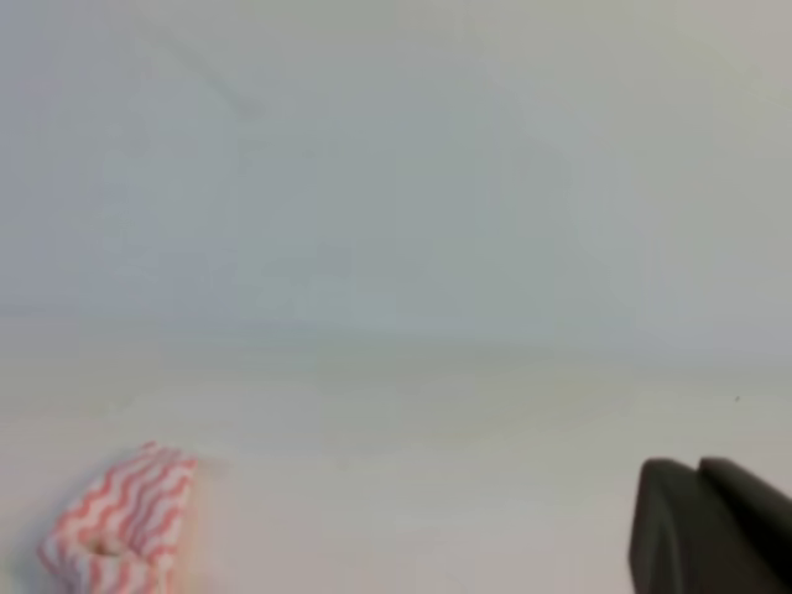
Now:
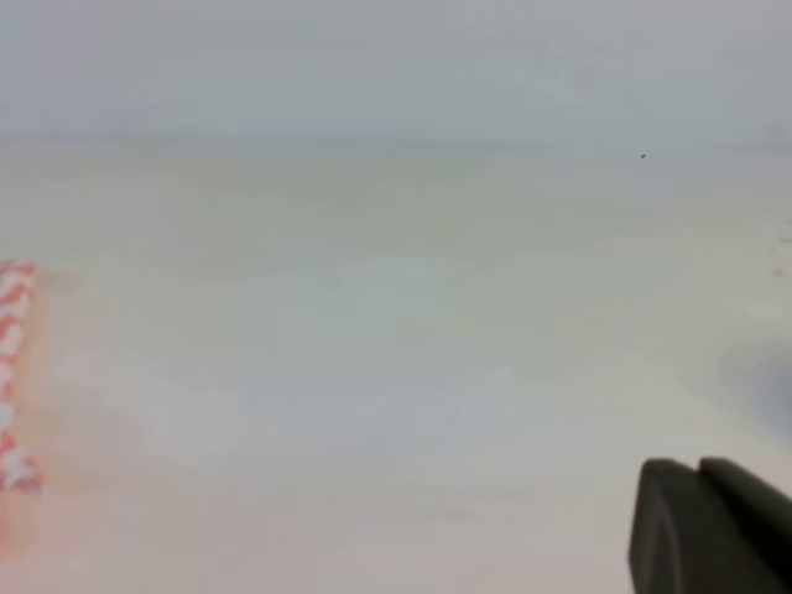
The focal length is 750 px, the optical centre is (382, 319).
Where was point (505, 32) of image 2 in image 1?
[599, 286]
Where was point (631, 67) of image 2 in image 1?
[719, 319]
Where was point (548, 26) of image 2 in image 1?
[640, 283]
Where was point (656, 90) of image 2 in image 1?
[744, 340]
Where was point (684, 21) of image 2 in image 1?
[770, 283]
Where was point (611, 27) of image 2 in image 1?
[699, 285]
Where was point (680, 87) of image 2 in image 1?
[767, 338]
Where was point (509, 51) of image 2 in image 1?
[602, 300]
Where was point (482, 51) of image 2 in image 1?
[577, 299]
